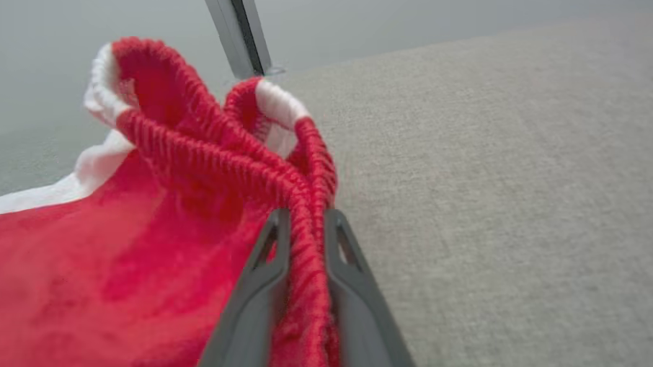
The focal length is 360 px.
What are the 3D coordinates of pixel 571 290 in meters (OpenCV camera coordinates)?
(0.085, 0.037, 0.123)

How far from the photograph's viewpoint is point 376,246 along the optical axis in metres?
0.148

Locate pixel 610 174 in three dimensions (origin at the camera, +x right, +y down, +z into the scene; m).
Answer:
(0.125, -0.004, 0.158)

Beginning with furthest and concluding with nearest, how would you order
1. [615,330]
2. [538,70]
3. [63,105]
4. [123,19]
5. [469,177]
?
[63,105]
[123,19]
[538,70]
[469,177]
[615,330]

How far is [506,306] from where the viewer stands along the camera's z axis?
12.2 cm

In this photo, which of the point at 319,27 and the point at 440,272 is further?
the point at 319,27

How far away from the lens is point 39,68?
58.8 cm

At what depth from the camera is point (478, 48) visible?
0.279 meters

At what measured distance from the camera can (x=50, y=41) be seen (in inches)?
22.08

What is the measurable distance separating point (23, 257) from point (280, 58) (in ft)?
1.726

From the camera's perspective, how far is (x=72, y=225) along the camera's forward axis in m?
0.171

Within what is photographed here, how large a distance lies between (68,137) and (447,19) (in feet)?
1.796

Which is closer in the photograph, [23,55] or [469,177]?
[469,177]

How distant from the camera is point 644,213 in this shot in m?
0.141

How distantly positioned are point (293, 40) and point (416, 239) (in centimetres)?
52.6

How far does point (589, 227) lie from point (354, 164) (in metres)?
0.106

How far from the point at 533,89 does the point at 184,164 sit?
20.7 cm

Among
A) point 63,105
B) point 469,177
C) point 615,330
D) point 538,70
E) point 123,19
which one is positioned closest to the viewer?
point 615,330

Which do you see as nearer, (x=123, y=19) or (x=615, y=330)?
(x=615, y=330)

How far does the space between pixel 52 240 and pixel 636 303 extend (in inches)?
9.52

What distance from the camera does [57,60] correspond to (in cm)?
58.1

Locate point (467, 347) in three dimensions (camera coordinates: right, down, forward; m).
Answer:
(0.046, 0.053, 0.114)

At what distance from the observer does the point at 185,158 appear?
0.120 m
